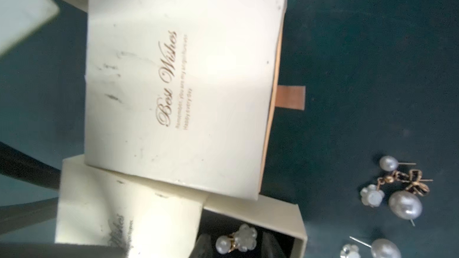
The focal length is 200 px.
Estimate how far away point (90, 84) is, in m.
0.098
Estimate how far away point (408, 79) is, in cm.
10.8
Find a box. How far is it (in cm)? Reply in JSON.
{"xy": [184, 30], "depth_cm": 8.8}
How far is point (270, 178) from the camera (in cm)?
12.5
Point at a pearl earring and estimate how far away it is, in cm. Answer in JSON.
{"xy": [241, 240], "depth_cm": 10.4}
